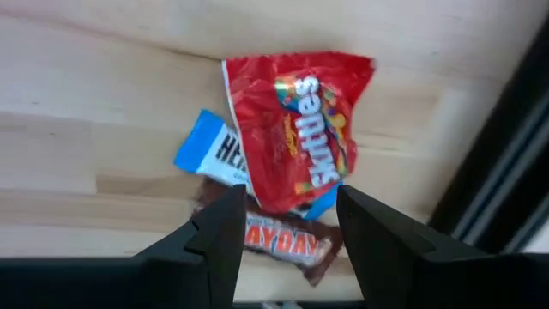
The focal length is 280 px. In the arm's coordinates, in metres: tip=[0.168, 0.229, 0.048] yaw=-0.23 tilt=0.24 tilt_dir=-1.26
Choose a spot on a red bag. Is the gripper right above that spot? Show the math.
Red bag: at (296, 129)
Going straight down, the gripper lands at: (286, 155)
Gap right in the picture ≈ 0.004 m
Gap up in the picture ≈ 0.012 m
Picture right, in the arm's axes = (cos(yaw), sin(yaw)) = (cos(-0.23), sin(-0.23)) = (0.974, -0.228)
Picture up, in the arm's axes = (-sin(yaw), cos(yaw)) = (0.228, 0.974)
Move = gap right × picture right + gap up × picture up = 0.004 × (0.974, -0.228) + 0.012 × (0.228, 0.974) = (0.007, 0.011) m
New position = tip + move = (0.168, 0.229) + (0.007, 0.011) = (0.175, 0.240) m
Distance to move = √(0.007² + 0.011²) = 0.013 m
Lined up (within 0.02 m)? 0.013 < 0.02, so yes
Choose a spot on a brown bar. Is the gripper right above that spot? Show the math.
Brown bar: at (283, 245)
Going straight down, the gripper lands at: (286, 155)
Gap right in the picture ≈ -0.001 m
Gap up in the picture ≈ -0.063 m
Picture right, in the arm's axes = (cos(yaw), sin(yaw)) = (cos(-0.23), sin(-0.23)) = (0.974, -0.228)
Picture up, in the arm's axes = (-sin(yaw), cos(yaw)) = (0.228, 0.974)
Move = gap right × picture right + gap up × picture up = -0.001 × (0.974, -0.228) + (-0.063) × (0.228, 0.974) = (-0.015, -0.061) m
New position = tip + move = (0.168, 0.229) + (-0.015, -0.061) = (0.153, 0.168) m
Distance to move = √((-0.015)² + (-0.061)²) = 0.063 m
Lined up (within 0.02 m)? 0.063 ≥ 0.02, so no
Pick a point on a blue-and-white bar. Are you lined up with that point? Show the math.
Blue-and-white bar: at (208, 154)
Going straight down, the gripper lands at: (286, 155)
Gap right in the picture ≈ -0.039 m
Gap up in the picture ≈ -0.005 m
Picture right, in the arm's axes = (cos(yaw), sin(yaw)) = (cos(-0.23), sin(-0.23)) = (0.974, -0.228)
Picture up, in the arm's axes = (-sin(yaw), cos(yaw)) = (0.228, 0.974)
Move = gap right × picture right + gap up × picture up = -0.039 × (0.974, -0.228) + (-0.005) × (0.228, 0.974) = (-0.039, 0.004) m
New position = tip + move = (0.168, 0.229) + (-0.039, 0.004) = (0.129, 0.233) m
Distance to move = √((-0.039)² + 0.004²) = 0.039 m
Lined up (within 0.02 m)? 0.039 ≥ 0.02, so no
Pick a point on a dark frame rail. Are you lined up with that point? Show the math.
Dark frame rail: at (506, 163)
Going straight down, the gripper lands at: (286, 155)
Gap right in the picture ≈ 0.139 m
Gap up in the picture ≈ -0.022 m
Picture right, in the arm's axes = (cos(yaw), sin(yaw)) = (cos(-0.23), sin(-0.23)) = (0.974, -0.228)
Picture up, in the arm's axes = (-sin(yaw), cos(yaw)) = (0.228, 0.974)
Move = gap right × picture right + gap up × picture up = 0.139 × (0.974, -0.228) + (-0.022) × (0.228, 0.974) = (0.130, -0.053) m
New position = tip + move = (0.168, 0.229) + (0.130, -0.053) = (0.298, 0.176) m
Distance to move = √(0.130² + (-0.053)²) = 0.140 m
Lined up (within 0.02 m)? 0.140 ≥ 0.02, so no
